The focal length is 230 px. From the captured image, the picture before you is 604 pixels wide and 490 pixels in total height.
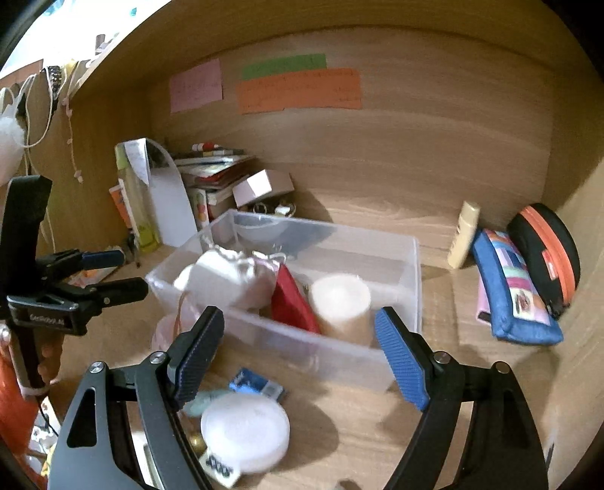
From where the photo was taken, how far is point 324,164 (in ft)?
1.141

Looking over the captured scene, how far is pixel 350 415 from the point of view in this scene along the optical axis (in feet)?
0.518

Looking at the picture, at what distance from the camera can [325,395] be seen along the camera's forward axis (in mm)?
177

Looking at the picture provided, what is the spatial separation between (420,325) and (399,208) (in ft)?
0.768

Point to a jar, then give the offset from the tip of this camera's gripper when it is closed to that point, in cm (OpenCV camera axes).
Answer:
(339, 305), offset (3.2, 0.7, 4.9)

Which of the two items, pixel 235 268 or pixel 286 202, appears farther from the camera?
pixel 286 202

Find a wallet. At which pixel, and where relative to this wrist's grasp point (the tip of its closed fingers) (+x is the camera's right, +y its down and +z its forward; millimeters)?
[290, 301], offset (-7, 5, 58)

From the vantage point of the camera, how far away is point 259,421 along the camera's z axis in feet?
0.436

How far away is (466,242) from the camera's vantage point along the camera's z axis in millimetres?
263

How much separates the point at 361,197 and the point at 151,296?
0.358 meters

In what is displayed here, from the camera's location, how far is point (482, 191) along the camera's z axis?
0.852 feet

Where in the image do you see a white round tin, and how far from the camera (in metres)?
[245, 433], 0.123 metres

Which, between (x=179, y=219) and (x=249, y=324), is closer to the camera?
(x=249, y=324)

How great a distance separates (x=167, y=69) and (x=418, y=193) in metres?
0.521

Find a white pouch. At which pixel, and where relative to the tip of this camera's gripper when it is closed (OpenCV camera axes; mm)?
(223, 277), offset (-67, -13, 69)

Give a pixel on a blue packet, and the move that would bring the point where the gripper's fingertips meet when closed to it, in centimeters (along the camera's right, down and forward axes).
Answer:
(259, 384), offset (-3.6, 8.4, 5.5)

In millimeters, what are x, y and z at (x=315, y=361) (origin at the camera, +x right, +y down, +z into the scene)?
(14, 88, 171)

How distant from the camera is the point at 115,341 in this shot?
0.724 ft

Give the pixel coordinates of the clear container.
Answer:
[358, 363]

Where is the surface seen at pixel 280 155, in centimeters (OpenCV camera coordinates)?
(-2.9, -15.8, 36.8)

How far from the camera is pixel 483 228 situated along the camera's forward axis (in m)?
0.284

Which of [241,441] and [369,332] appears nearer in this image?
[241,441]

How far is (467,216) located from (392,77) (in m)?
0.215
